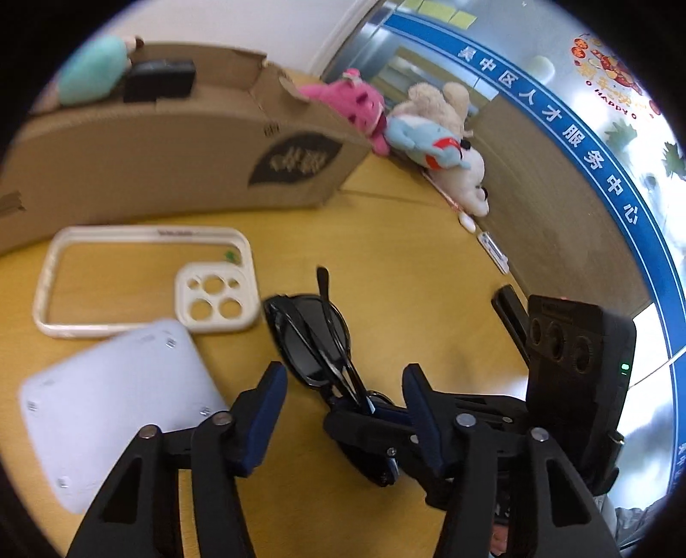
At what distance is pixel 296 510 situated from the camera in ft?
0.345

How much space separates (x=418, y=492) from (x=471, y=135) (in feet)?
2.400

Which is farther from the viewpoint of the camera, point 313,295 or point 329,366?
point 313,295

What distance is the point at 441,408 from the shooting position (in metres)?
0.082

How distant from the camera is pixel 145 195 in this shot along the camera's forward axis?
124 mm

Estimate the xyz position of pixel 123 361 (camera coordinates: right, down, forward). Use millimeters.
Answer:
(-95, 27, 81)

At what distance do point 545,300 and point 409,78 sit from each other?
2.879ft

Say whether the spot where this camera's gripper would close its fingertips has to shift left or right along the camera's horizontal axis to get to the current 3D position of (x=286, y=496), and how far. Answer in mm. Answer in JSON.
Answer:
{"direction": "left", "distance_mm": 30}

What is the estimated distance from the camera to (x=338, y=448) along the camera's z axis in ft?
0.458

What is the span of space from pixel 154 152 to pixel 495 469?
201 mm

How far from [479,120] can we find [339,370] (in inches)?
29.45

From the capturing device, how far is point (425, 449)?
74 mm

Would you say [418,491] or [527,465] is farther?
[418,491]

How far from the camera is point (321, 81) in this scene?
0.756 m

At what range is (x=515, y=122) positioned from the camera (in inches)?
18.22

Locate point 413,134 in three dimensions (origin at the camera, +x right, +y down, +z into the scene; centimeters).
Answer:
(13.7, -32.6, 44.2)

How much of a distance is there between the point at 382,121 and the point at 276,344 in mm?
476

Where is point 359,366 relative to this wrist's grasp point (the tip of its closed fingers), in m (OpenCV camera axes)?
(0.010, 0.014, 0.051)

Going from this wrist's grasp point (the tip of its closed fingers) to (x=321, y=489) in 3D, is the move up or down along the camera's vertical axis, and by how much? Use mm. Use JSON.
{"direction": "down", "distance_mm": 73}

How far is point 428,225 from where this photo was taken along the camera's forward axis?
0.401 meters

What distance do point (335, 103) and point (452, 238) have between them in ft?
1.058

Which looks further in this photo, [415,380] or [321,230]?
[321,230]

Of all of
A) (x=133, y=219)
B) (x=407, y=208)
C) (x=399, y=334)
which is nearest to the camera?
(x=133, y=219)

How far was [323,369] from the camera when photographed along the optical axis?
149 mm

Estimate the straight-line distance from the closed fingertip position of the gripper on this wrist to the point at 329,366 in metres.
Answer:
0.020

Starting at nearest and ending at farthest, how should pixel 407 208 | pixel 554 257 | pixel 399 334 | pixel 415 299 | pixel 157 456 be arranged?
pixel 157 456, pixel 399 334, pixel 415 299, pixel 407 208, pixel 554 257

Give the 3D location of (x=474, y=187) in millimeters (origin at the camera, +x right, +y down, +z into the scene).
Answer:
(300, -255, 519)
